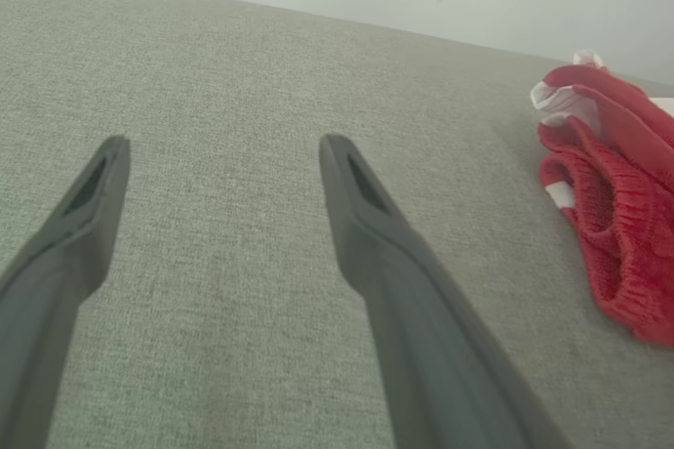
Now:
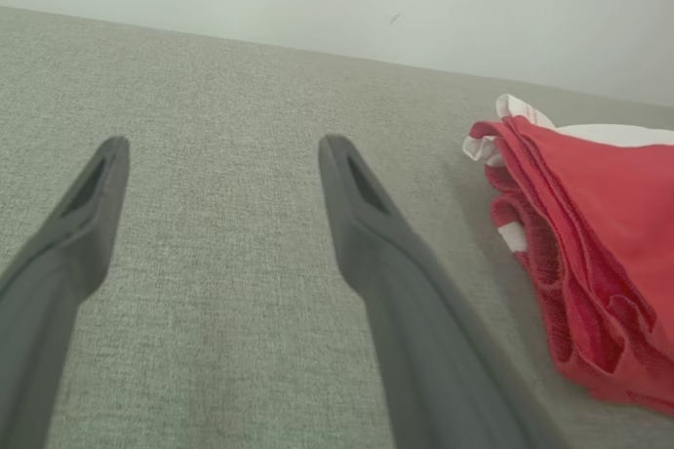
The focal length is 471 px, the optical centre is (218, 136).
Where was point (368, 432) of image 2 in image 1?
hidden
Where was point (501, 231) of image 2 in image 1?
[549, 189]
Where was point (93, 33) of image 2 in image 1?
out of view
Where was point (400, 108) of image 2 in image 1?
[452, 76]
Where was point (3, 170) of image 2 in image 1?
[83, 106]
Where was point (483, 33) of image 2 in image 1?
[536, 14]
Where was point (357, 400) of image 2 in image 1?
hidden
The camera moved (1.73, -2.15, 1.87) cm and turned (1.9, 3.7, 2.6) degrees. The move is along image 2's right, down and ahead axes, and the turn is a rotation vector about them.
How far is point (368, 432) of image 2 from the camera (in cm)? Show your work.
Match in image 1: hidden, so can't triangulate
Depth by eye ≈ 16.9 cm
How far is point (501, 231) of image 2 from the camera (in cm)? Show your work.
Match in image 1: (549, 189)
Lens distortion: too large to triangulate
Depth by eye ≈ 25.7 cm
